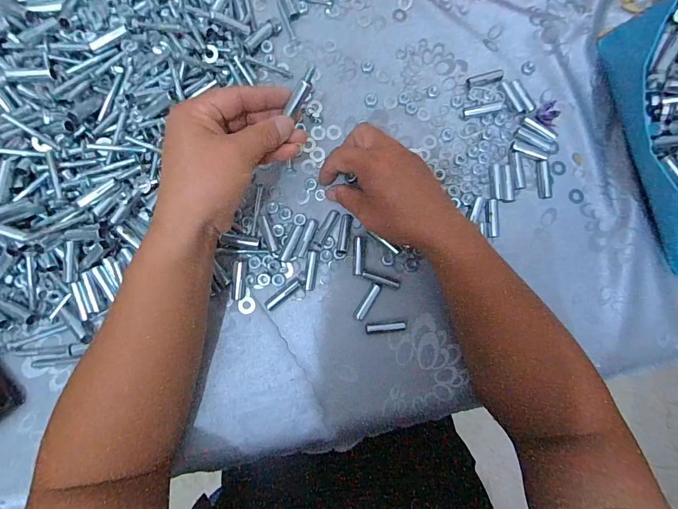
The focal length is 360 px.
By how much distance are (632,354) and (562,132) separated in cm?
24.9

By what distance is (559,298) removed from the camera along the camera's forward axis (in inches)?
15.22

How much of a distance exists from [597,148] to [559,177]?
0.185ft

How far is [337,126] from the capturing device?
39.4cm

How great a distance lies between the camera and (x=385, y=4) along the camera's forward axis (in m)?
0.415

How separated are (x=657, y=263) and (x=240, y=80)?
18.94 inches

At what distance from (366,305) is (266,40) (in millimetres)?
307

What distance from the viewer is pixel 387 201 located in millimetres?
311

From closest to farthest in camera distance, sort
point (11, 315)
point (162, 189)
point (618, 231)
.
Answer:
1. point (162, 189)
2. point (11, 315)
3. point (618, 231)

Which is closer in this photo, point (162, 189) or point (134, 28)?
point (162, 189)

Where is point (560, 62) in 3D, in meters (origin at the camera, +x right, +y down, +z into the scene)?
(0.251, -0.216, 0.413)

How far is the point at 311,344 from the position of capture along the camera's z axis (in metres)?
0.362

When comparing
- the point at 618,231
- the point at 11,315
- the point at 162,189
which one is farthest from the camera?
the point at 618,231

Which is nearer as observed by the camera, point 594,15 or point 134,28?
point 134,28

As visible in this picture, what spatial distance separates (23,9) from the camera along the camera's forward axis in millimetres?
358

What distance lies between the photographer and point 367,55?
408 mm

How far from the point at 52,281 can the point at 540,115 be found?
530 millimetres

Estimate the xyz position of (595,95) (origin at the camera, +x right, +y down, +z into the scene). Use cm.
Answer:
(29.0, -18.0, 41.2)

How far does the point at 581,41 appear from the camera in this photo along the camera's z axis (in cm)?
41.8

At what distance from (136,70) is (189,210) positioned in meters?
0.199

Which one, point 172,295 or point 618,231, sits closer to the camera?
point 172,295

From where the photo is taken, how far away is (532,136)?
1.295 feet

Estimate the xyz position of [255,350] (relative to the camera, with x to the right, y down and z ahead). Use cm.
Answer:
(-8.2, 9.5, 36.1)
